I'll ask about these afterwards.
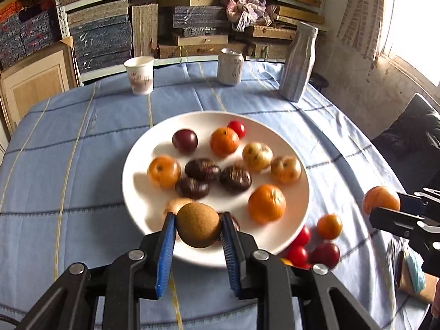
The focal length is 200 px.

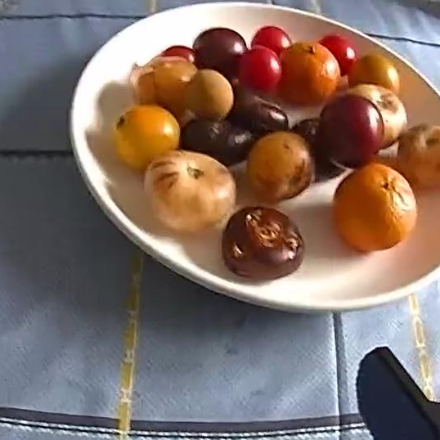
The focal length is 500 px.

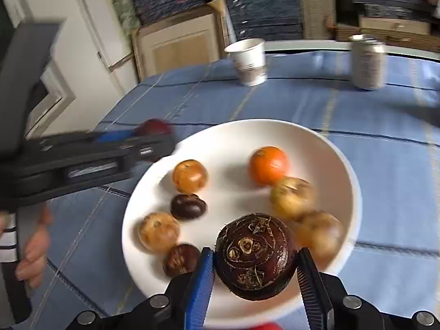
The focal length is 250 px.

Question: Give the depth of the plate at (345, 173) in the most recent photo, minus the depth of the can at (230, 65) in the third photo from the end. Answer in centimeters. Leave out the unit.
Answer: -19.0

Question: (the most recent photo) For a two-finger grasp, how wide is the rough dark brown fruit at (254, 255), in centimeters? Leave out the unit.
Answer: 3.8

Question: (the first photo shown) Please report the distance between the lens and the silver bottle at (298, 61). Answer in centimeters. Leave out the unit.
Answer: 37.2

